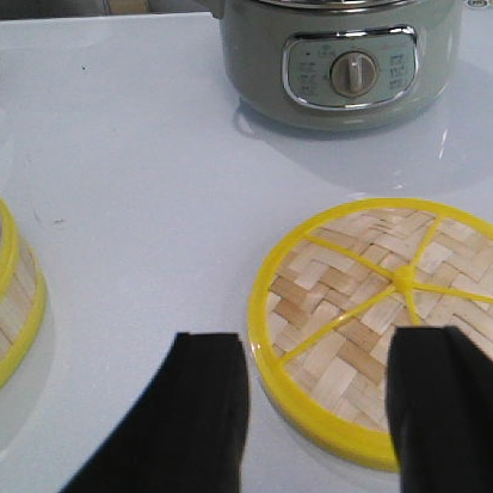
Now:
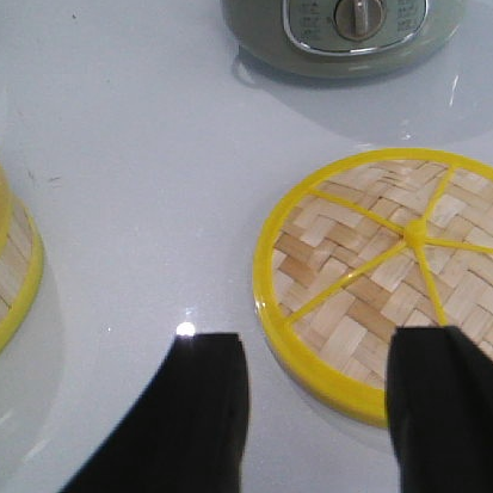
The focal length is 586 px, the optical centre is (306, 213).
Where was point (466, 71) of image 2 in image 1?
[454, 126]
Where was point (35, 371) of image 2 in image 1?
[34, 408]
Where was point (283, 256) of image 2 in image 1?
[278, 298]
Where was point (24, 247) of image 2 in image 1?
[29, 286]
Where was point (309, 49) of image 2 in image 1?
[306, 104]
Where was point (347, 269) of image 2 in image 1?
[339, 311]
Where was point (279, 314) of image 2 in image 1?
[273, 355]
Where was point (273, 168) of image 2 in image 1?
[270, 215]
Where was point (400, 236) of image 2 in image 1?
[390, 281]
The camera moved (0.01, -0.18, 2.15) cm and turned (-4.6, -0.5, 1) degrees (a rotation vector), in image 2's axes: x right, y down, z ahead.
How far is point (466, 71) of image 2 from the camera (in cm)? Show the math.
In image 1: (454, 126)
Lens distortion: small
Without the rotation = (454, 126) rotated by (4.6, 0.5, -1) degrees = (460, 74)
Disparity in x = 460 - 466 = -6 px, too small to triangulate
Depth ≈ 56.3 cm
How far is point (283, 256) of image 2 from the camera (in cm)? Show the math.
In image 1: (278, 298)
Lens distortion: small
Without the rotation = (278, 298) rotated by (4.6, 0.5, -1) degrees = (284, 251)
Disparity in y = 251 - 256 = -5 px, too small to triangulate
Depth ≈ 40.5 cm
